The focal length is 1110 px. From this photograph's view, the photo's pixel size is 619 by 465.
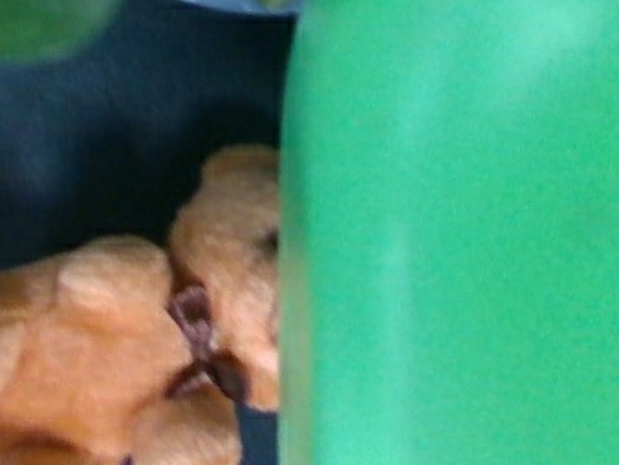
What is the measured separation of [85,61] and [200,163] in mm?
42

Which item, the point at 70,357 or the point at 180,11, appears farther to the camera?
the point at 180,11

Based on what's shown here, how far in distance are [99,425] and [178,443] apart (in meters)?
0.025

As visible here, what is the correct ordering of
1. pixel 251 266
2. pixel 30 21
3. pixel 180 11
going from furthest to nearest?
pixel 180 11
pixel 251 266
pixel 30 21

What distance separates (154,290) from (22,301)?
0.119 ft

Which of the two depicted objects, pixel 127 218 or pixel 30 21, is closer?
pixel 30 21

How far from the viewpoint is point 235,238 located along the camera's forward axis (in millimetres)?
252

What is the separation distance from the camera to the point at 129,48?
29.8 cm

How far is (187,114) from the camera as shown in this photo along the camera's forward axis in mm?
298

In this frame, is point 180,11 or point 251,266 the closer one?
point 251,266

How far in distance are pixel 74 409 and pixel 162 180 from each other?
2.73 inches

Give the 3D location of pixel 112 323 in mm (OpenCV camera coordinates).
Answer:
(-44, 20, 247)

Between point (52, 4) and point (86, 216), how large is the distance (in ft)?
0.562

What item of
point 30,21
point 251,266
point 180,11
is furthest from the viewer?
point 180,11

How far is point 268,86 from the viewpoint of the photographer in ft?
0.978

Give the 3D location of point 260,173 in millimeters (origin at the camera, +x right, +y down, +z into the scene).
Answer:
(-12, -14, 268)

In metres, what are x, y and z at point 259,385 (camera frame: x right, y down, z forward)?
(-0.012, 0.035, 0.260)

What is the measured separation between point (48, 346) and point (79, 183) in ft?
0.188

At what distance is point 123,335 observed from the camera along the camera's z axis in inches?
10.02

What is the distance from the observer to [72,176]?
299 millimetres

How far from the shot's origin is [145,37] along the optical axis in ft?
0.976

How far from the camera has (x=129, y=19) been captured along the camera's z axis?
0.975 ft

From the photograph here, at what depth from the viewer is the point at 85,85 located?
0.298m
